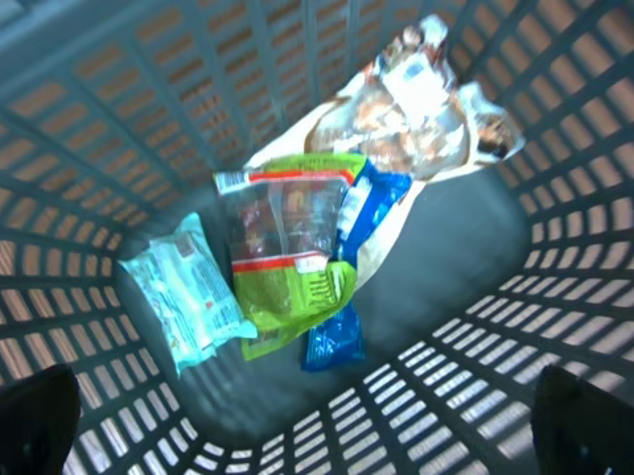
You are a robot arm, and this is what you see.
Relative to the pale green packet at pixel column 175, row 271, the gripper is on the right.
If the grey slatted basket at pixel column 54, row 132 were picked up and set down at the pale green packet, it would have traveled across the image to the right.
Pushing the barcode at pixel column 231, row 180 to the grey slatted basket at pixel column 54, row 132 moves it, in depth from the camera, closer
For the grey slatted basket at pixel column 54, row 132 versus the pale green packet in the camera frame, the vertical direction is up.
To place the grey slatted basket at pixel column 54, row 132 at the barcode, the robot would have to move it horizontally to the right in the image.
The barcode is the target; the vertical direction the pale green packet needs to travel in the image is up.
